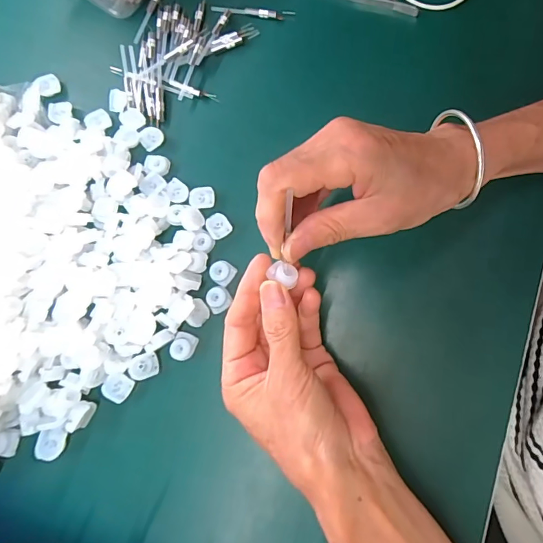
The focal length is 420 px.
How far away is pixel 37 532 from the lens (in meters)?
0.341

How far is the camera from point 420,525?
25.5cm

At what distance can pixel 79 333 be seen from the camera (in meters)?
0.333

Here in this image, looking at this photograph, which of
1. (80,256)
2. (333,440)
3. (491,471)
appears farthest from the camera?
(80,256)

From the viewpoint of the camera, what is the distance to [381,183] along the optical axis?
203mm

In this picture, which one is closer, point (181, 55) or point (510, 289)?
point (510, 289)

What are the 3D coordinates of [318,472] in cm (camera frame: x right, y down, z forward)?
(2.7, 10.0, 23.5)

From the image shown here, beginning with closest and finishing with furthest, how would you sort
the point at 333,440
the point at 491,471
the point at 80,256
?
the point at 333,440 → the point at 491,471 → the point at 80,256

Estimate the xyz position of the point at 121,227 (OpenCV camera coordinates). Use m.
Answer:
(-0.108, -0.038, 0.339)

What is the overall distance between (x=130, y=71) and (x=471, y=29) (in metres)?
0.304

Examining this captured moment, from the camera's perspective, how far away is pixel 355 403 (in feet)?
0.878

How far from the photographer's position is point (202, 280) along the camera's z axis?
1.102ft

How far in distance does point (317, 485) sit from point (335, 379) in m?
0.060

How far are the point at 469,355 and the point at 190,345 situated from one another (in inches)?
8.08

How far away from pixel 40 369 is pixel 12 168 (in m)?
0.153

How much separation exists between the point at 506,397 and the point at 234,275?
0.220 meters

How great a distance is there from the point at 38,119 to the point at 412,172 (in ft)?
1.041

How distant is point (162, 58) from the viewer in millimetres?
353

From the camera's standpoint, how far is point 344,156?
19.2 cm

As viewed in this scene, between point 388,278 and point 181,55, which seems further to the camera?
point 181,55

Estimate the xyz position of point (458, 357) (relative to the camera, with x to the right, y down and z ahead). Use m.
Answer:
(0.140, 0.063, 0.304)

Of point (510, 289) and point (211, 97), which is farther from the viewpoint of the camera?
point (211, 97)

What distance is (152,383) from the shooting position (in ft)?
1.105
